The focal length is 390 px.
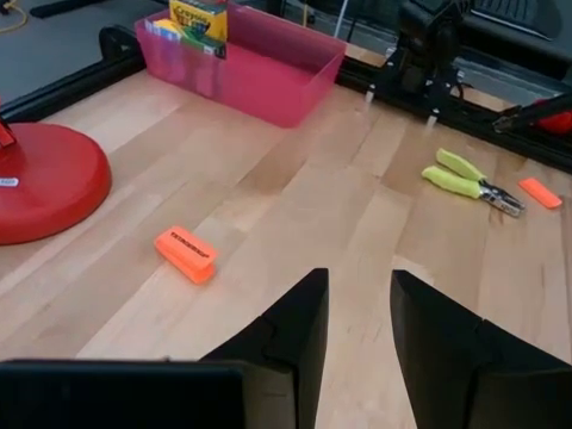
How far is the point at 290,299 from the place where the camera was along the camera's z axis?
8.3cm

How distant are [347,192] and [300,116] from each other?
13.8 centimetres

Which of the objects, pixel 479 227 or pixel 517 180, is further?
pixel 517 180

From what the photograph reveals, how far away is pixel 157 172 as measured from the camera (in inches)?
17.30

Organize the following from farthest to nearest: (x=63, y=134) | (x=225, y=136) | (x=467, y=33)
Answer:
(x=467, y=33) → (x=225, y=136) → (x=63, y=134)

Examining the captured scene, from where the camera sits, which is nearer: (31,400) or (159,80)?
(31,400)

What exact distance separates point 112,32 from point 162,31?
0.119 meters

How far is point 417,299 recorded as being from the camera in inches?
3.21

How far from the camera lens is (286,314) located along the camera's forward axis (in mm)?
75

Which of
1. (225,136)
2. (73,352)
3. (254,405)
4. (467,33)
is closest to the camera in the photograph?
(254,405)

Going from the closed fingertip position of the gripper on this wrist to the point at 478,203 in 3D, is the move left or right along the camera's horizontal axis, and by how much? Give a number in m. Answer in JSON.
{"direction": "right", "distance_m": 0.228}

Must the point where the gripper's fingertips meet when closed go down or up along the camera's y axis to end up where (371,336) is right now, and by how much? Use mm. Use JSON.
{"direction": "down", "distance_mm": 86}

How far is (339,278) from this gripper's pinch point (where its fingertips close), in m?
0.266

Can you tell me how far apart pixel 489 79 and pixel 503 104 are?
14.1 cm

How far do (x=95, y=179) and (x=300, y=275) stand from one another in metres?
0.218

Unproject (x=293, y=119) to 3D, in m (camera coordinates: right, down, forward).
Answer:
(0.012, -0.127, 0.520)

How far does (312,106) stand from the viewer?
0.566 m

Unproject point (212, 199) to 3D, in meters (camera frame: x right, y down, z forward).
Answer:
(-0.077, -0.016, 0.421)

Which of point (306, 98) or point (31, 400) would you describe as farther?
point (306, 98)

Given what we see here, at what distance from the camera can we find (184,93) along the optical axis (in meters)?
0.558

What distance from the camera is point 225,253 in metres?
0.373

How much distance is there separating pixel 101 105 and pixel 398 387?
475 mm

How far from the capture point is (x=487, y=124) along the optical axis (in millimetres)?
587

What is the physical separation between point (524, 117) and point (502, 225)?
0.216 meters

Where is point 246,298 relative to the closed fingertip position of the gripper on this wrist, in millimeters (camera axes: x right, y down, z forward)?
(-55, 54, 235)

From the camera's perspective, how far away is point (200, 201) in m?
0.416

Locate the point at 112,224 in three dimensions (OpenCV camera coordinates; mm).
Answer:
(-163, 10, 381)
